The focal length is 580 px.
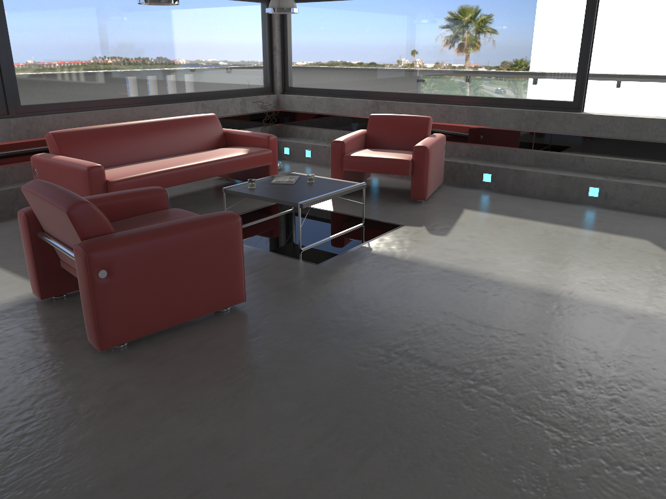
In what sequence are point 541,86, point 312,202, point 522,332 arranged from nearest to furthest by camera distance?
point 522,332 → point 312,202 → point 541,86

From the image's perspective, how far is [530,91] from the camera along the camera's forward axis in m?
7.21

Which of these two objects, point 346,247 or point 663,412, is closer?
point 663,412

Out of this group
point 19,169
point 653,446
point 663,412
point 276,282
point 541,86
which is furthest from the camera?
point 541,86

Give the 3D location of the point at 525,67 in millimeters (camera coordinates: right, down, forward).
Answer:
(2389, -2259, 7169)

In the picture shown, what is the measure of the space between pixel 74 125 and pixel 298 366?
4.97m

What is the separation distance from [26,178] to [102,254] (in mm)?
3980

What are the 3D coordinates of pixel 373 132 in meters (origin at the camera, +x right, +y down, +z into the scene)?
(0.52, -1.49, 7.34)

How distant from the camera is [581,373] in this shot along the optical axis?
3169mm

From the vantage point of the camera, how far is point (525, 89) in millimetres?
7241

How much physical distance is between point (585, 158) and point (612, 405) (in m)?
4.67

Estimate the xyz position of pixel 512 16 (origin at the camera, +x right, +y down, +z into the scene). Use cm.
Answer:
(221, -287, 710)

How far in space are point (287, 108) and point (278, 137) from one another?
0.48m

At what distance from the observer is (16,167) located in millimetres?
6294

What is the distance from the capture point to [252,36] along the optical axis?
890cm

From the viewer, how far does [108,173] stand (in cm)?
566

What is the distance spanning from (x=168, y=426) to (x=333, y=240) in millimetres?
2909

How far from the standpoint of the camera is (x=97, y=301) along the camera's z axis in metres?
3.21

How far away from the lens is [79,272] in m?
3.19

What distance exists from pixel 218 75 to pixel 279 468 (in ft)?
23.4

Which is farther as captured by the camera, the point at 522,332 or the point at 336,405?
the point at 522,332

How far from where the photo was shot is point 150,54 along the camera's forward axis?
7.52 m

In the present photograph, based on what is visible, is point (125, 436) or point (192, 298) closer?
point (125, 436)
